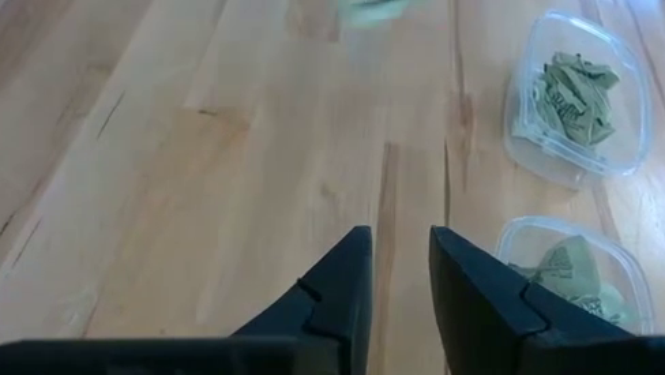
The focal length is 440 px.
Input: How far from the camera would you say the bins at 578,100 is? Give it in cm. Round it.
Output: about 31 cm
Input: Estimate the distance that separates the spot at pixel 127,262 and the bins at 578,100. Give it in cm. Round it.
Output: about 31 cm
Input: Estimate the camera's range to the spot at pixel 172,198. Give it in cm. Round it.
Output: about 25 cm
Input: Quick one: depth of the spot at pixel 156,297? Give it in cm. Round it.
Output: about 22 cm
Input: Work out how far the spot at pixel 262,116 is from the camera's viewpoint. Give it in cm. Round it.
Output: about 29 cm
Input: Depth to the spot at pixel 243,149, please. Give it in cm. Round it.
Output: about 27 cm
